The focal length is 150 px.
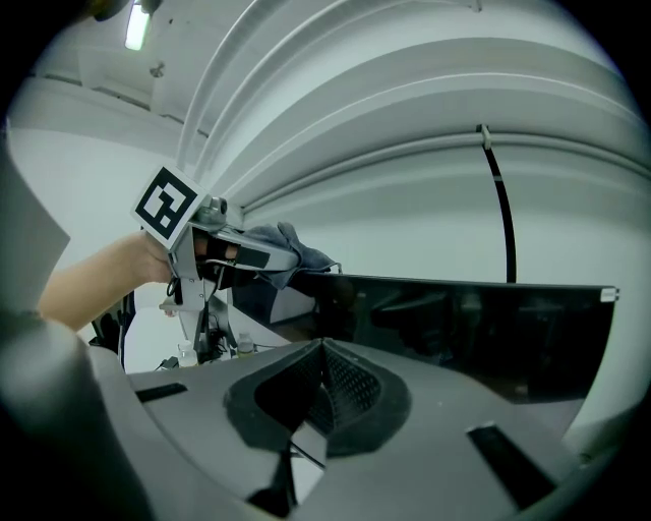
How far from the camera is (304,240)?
810 mm

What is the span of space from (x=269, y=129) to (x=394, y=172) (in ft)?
2.416

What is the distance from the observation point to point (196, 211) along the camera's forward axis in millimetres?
113

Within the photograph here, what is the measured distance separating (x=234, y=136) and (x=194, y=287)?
1623 mm

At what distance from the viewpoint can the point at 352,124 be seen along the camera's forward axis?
1.549ft

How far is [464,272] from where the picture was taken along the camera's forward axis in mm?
379

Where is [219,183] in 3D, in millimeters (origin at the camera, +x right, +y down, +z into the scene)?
(-1055, -774, 1240)

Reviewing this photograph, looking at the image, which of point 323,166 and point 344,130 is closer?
point 344,130

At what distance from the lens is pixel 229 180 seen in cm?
118.7

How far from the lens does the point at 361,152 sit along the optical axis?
61.4 cm

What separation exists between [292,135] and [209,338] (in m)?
1.156

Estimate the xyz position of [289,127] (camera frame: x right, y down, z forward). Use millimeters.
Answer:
(-203, -741, 677)

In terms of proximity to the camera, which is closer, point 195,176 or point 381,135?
point 381,135

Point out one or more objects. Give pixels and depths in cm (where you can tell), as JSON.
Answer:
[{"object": "dark screen", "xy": [478, 327]}, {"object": "cloth", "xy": [295, 243], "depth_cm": 19.4}]

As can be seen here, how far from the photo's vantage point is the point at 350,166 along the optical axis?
26.00 inches

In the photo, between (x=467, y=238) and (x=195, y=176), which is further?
(x=195, y=176)

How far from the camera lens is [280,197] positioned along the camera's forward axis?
1017 mm

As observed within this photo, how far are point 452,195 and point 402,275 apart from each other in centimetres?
33.0
